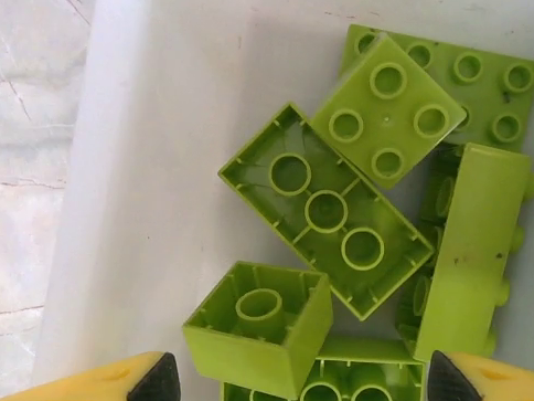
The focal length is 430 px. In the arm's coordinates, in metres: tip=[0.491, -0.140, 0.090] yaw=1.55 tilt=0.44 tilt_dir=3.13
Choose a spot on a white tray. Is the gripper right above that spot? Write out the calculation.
White tray: pixel (212, 33)
Where the gripper would land: (303, 347)
Offset right in the picture ≈ -0.031 m
Offset up in the picture ≈ 0.097 m
Picture right, in the arm's axes = (cos(yaw), sin(yaw)) = (cos(1.55), sin(1.55)) = (0.021, 1.000)
Picture up, in the arm's axes = (-sin(yaw), cos(yaw)) = (-1.000, 0.021)
Move = offset right * picture right + offset up * picture up = -0.031 * (0.021, 1.000) + 0.097 * (-1.000, 0.021) = (-0.098, -0.029) m
Goal = tip + move = (0.491, -0.140) + (-0.098, -0.029) = (0.393, -0.169) m
Distance to move = sqrt((-0.098)^2 + (-0.029)^2) = 0.102 m
Lined up (within 0.02 m)? 0.102 >= 0.02, so no
